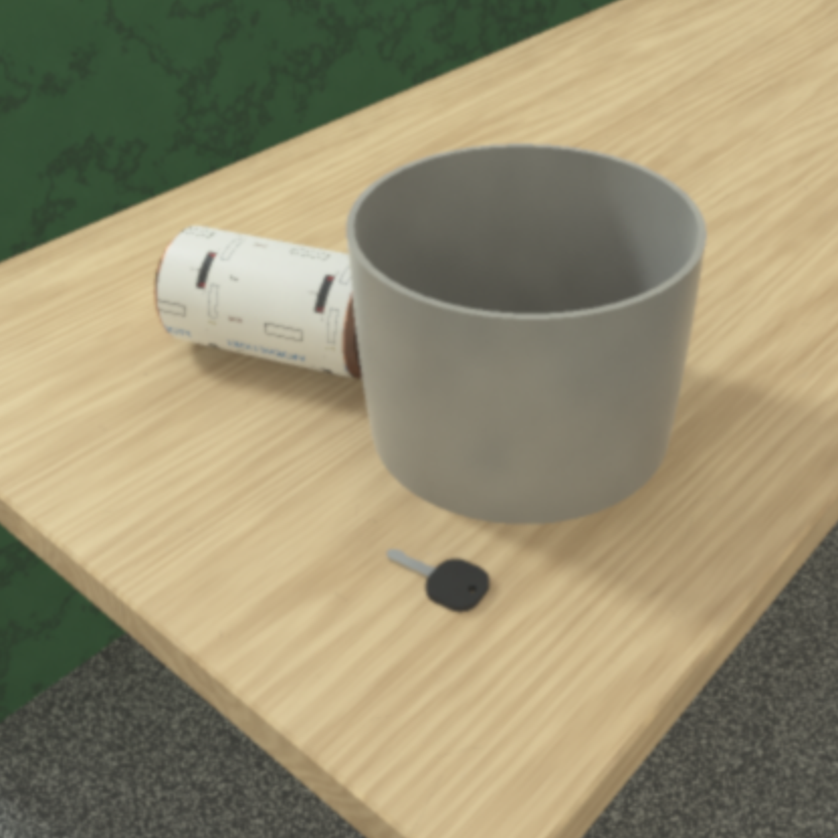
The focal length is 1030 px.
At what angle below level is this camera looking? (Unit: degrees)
Roughly 39 degrees

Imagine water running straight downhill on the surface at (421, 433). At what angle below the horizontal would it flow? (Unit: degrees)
Roughly 88 degrees

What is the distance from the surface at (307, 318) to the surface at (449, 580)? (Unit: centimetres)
Roughly 16.8 cm

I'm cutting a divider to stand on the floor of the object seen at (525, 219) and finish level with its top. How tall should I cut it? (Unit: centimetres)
Roughly 11.4 cm

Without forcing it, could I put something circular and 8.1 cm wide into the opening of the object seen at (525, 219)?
Yes

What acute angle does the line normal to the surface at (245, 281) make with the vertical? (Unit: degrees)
Roughly 42 degrees

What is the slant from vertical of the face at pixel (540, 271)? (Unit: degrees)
Roughly 2 degrees

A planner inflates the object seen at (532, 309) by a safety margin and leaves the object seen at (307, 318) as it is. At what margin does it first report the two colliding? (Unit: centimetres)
Roughly 0.6 cm

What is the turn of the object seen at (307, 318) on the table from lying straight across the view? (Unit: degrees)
Roughly 23 degrees

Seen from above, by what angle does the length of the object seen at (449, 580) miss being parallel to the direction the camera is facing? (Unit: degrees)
Roughly 54 degrees

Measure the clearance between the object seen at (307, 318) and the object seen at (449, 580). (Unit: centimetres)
Roughly 11.9 cm

